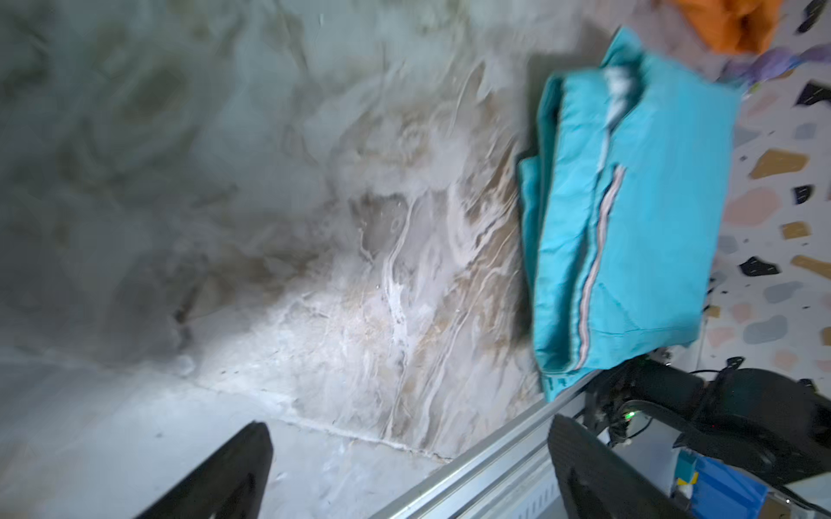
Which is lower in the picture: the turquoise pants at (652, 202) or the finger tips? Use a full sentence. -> In the picture, the finger tips appear lower than the turquoise pants at (652, 202).
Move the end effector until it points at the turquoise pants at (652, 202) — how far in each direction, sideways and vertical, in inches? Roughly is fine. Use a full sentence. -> In the wrist camera view, aligning the jaws with the turquoise pants at (652, 202) takes a move of 9 in right and 1 in up.
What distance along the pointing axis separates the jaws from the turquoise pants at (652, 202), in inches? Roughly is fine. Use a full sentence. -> To be level with the turquoise pants at (652, 202), the gripper must still advance 8 in.
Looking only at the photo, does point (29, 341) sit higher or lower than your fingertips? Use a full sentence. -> Point (29, 341) is higher in the photo.
